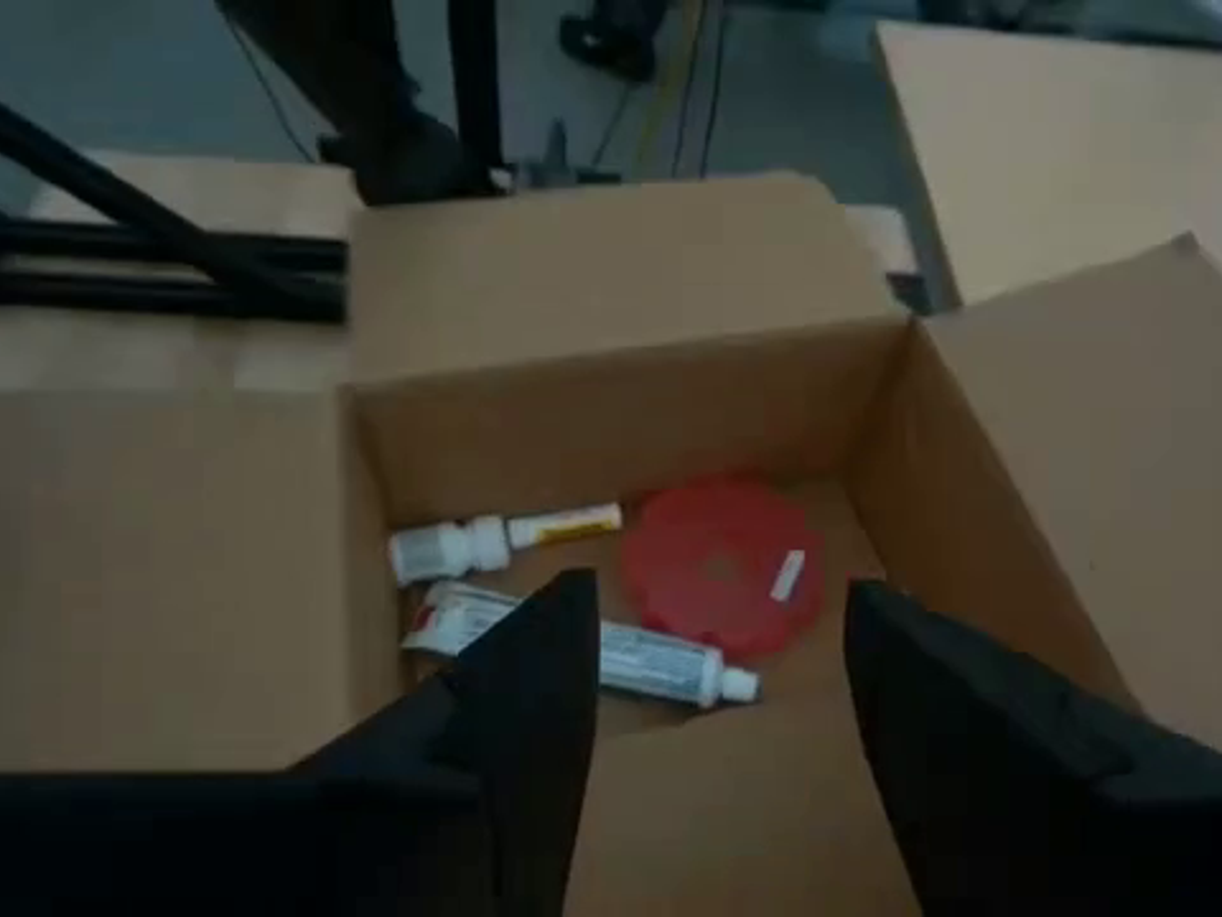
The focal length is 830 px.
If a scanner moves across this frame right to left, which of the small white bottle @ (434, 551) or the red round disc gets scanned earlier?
the red round disc
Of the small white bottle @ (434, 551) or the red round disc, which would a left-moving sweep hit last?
the small white bottle
